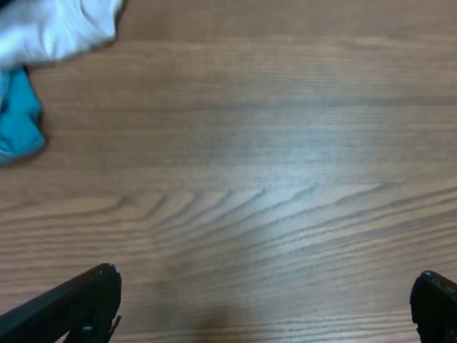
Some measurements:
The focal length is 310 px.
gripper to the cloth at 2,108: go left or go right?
left
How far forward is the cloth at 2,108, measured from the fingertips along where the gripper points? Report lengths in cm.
21.1
